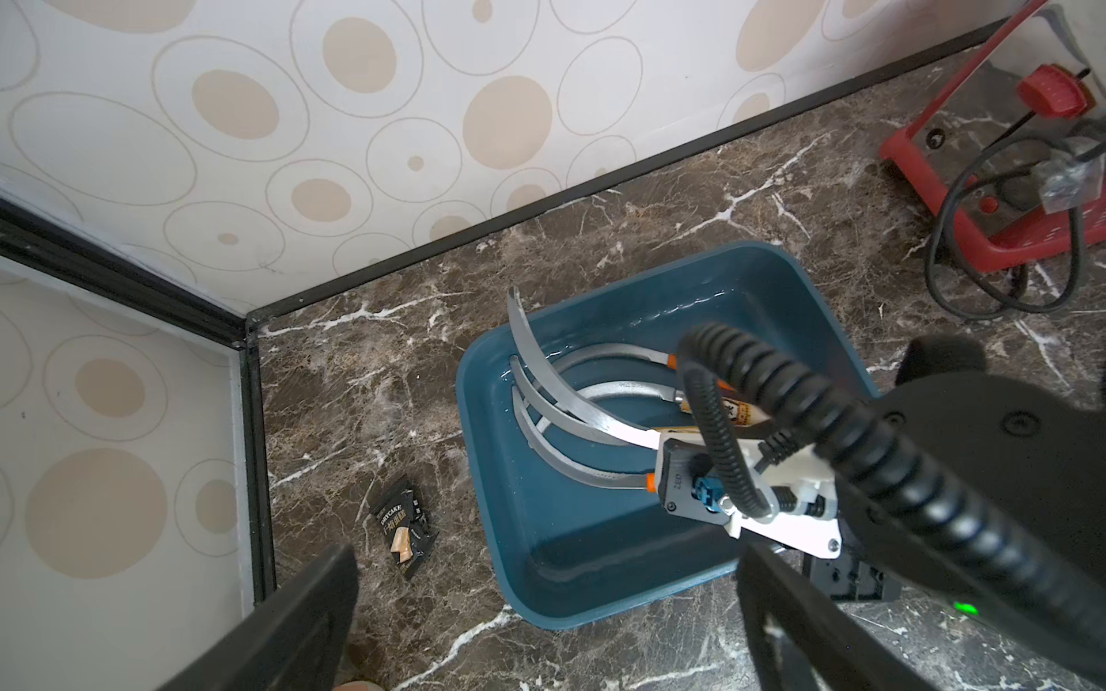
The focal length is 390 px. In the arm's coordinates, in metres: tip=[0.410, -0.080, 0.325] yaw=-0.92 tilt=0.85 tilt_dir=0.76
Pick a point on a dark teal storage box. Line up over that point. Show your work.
Dark teal storage box: at (593, 553)
Spot straight below the gripper: (584, 521)
Error right in the picture ≈ 0.008 m
Error up in the picture ≈ -0.026 m
Picture right, in the arm's axes = (cos(yaw), sin(yaw)) = (cos(-0.92), sin(-0.92)) = (0.606, -0.796)
Picture up, in the arm's axes = (-sin(yaw), cos(yaw)) = (0.796, 0.606)
Move = error right × picture right + error up × picture up = 0.008 × (0.606, -0.796) + (-0.026) × (0.796, 0.606) = (-0.016, -0.022) m
Goal = tip + move = (0.410, -0.080) + (-0.016, -0.022) = (0.394, -0.102) m
Length of the move = √((-0.016)² + (-0.022)²) = 0.027 m
Already lined up (within 0.02 m)? 0.027 ≥ 0.02, so no
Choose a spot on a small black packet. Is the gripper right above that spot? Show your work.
Small black packet: at (401, 516)
Spot straight below the gripper: (584, 521)
Error right in the picture ≈ -0.181 m
Error up in the picture ≈ 0.003 m
Picture right, in the arm's axes = (cos(yaw), sin(yaw)) = (cos(-0.92), sin(-0.92)) = (0.606, -0.796)
Picture up, in the arm's axes = (-sin(yaw), cos(yaw)) = (0.796, 0.606)
Move = error right × picture right + error up × picture up = -0.181 × (0.606, -0.796) + 0.003 × (0.796, 0.606) = (-0.107, 0.146) m
Goal = tip + move = (0.410, -0.080) + (-0.107, 0.146) = (0.303, 0.066) m
Length of the move = √((-0.107)² + 0.146²) = 0.181 m
Lined up (within 0.02 m)? 0.181 ≥ 0.02, so no
